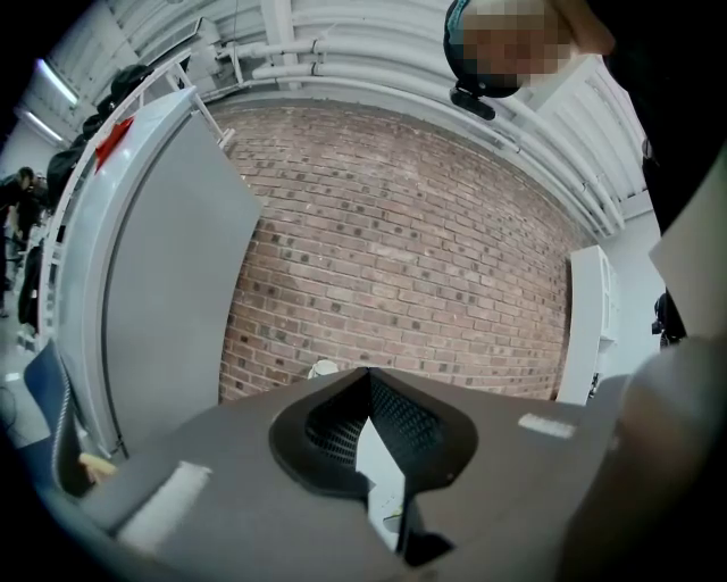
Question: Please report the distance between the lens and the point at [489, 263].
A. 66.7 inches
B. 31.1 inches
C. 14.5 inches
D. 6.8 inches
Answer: B

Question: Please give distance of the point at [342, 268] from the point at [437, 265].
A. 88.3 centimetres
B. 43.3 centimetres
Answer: B

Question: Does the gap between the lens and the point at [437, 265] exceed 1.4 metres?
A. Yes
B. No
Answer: B

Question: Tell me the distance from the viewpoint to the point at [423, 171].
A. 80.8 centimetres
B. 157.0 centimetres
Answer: A

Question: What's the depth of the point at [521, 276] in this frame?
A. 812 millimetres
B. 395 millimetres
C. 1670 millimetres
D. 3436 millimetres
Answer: A

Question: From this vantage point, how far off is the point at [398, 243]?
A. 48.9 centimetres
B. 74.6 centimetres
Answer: B

